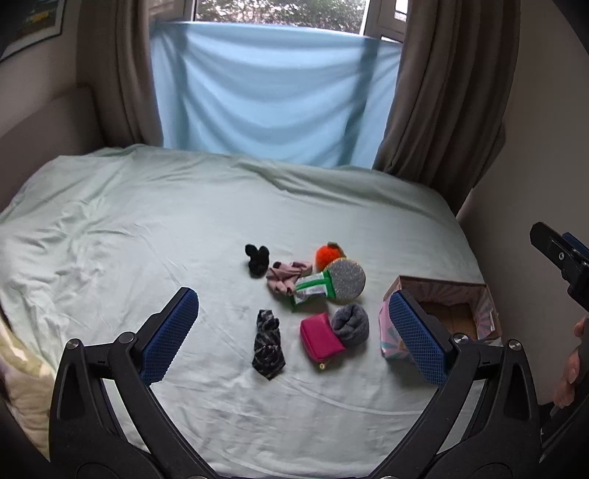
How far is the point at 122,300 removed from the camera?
41.8cm

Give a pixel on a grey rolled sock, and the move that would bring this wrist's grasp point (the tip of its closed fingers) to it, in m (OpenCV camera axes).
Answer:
[351,324], offset (0.113, 0.149, 0.276)

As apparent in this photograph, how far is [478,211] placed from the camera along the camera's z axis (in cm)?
77.1

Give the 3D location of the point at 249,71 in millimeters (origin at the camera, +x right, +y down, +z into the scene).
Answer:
(-185, -674, 765)

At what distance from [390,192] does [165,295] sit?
2.681ft

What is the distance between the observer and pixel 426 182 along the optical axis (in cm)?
87.6

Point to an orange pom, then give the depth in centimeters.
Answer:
(328, 254), 53.6 centimeters

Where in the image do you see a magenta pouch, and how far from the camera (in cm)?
(321,341), 40.0 cm

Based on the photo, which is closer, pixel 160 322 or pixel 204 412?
pixel 160 322

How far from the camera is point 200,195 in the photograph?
0.760m

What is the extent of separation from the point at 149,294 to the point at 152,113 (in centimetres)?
84.8

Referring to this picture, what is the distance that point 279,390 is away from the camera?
1.150 feet

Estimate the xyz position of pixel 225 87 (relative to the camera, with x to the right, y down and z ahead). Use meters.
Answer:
(-0.301, -0.632, 0.814)

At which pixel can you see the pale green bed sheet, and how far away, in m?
(147, 221), 0.629 m

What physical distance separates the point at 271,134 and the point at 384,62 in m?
0.609

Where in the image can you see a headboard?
[48,122]

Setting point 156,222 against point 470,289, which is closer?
point 470,289

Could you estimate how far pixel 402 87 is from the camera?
630 mm

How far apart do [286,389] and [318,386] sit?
0.062m

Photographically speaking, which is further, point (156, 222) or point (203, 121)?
point (203, 121)

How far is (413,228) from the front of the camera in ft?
2.381

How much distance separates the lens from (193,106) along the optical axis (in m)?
0.875

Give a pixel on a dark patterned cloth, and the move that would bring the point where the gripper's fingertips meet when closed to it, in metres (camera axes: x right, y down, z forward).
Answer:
(269, 345), offset (-0.045, 0.177, 0.251)
